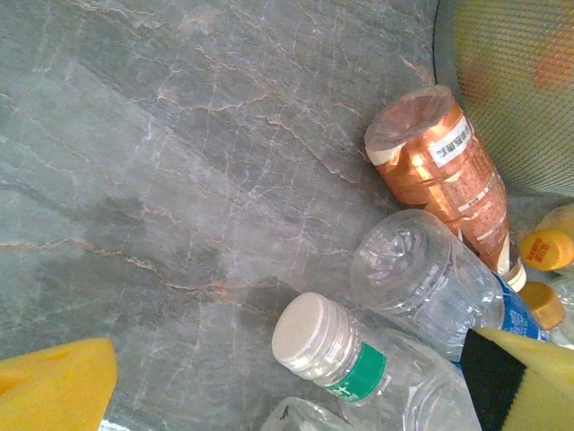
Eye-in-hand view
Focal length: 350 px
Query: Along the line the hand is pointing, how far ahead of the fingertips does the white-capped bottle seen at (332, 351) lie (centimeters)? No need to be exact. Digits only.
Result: 6
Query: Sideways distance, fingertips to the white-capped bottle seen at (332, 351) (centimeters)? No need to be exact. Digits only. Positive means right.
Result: 2
